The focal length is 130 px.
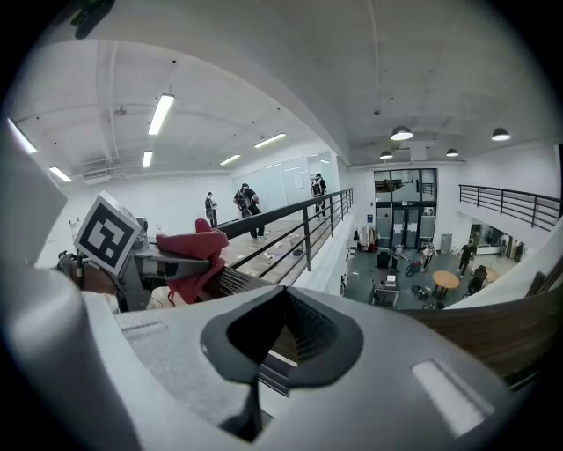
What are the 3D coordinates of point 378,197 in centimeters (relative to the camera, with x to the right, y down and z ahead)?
(490.7, -126.0, 620.4)

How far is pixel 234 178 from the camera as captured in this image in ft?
21.05

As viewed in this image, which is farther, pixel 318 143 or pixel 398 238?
pixel 398 238

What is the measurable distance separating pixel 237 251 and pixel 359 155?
684.4 cm

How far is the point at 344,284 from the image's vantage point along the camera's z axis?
3468mm

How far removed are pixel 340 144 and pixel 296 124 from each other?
190.9cm

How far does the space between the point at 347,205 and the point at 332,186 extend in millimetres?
1173

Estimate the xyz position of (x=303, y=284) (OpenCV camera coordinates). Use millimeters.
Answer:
(182, 700, 1392)

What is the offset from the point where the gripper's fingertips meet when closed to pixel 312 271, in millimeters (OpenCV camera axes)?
(338, 587, 1501)

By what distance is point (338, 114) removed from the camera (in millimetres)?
3265

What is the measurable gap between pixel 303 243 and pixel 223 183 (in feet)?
19.13

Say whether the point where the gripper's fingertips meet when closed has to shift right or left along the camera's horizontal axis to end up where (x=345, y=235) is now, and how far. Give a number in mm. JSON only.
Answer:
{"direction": "right", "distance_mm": 1214}

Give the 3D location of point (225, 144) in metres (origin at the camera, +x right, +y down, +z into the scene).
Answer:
(-2.570, -3.254, 4.830)

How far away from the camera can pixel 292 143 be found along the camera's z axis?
4555 millimetres

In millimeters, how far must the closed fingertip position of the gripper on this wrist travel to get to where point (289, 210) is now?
1091

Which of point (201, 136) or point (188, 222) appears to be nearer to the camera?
point (201, 136)

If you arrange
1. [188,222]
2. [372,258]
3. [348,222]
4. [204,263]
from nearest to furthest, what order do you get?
[204,263] < [348,222] < [188,222] < [372,258]

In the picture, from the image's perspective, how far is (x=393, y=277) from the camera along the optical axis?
11.039 feet

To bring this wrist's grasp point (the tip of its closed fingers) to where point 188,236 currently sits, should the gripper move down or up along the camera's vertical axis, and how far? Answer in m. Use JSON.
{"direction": "up", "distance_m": 0.030}

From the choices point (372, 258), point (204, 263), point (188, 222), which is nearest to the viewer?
point (204, 263)

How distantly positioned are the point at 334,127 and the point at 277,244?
10.014 feet

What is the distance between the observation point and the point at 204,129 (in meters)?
3.42

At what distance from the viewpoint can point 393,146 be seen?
13.781 feet

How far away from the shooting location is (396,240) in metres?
6.16

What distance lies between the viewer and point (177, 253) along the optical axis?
0.16 m

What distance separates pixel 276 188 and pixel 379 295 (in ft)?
17.27

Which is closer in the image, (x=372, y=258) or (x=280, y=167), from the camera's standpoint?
(x=280, y=167)
